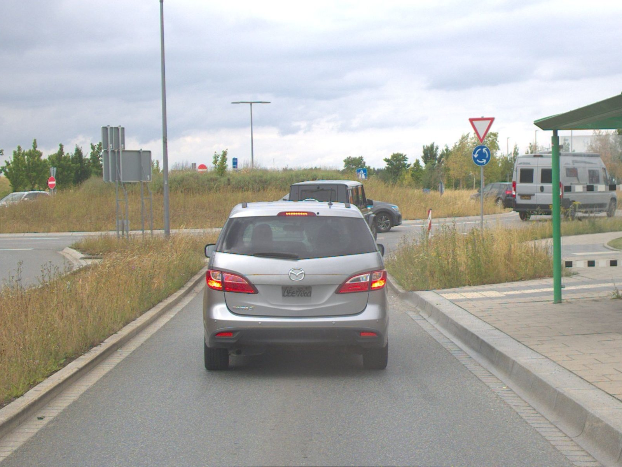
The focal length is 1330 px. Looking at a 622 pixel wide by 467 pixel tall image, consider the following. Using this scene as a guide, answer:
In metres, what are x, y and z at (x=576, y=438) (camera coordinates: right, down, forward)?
(1.78, 1.36, 8.92)

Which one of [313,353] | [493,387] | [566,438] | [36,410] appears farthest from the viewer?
[313,353]

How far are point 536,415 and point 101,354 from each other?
4995 mm

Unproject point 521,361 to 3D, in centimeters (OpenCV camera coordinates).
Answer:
(188, 114, 1188)

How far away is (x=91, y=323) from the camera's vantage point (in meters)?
14.1

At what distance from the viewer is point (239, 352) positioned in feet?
38.9

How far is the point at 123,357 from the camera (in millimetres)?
13734

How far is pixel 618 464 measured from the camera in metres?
7.86

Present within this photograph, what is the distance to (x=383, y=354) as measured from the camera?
1182 cm

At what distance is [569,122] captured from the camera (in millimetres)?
16397

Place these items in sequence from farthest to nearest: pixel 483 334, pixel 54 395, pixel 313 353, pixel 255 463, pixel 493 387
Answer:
pixel 483 334 → pixel 313 353 → pixel 493 387 → pixel 54 395 → pixel 255 463

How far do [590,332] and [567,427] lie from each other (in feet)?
15.9

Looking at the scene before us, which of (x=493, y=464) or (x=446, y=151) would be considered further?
(x=446, y=151)

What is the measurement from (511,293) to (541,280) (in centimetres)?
230

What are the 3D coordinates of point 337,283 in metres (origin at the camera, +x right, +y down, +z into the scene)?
(0.23, 0.44, 11.79)

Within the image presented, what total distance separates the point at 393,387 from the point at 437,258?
43.3ft

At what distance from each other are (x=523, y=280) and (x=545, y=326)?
27.1ft

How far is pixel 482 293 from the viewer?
67.8 feet

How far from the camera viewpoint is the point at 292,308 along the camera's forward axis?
11743mm

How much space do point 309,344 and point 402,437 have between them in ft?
9.44

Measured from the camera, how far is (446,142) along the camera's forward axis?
3763cm

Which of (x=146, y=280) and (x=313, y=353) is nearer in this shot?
(x=313, y=353)

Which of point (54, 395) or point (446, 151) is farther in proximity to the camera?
point (446, 151)
